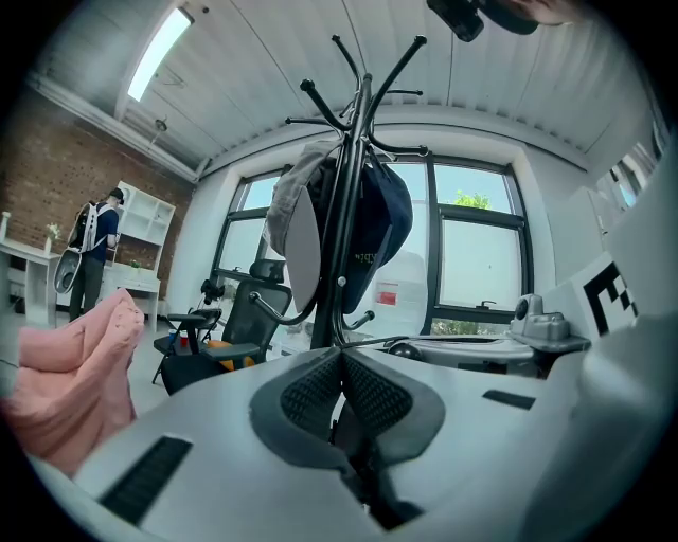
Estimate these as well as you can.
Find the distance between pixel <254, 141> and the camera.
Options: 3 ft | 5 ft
5 ft
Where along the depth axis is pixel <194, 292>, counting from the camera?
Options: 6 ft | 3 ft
6 ft
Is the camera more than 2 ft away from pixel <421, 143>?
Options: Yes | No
Yes
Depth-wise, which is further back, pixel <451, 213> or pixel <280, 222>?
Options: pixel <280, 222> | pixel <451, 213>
pixel <451, 213>
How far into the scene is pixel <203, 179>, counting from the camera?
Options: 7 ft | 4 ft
7 ft
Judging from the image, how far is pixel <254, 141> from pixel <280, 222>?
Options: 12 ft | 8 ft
8 ft
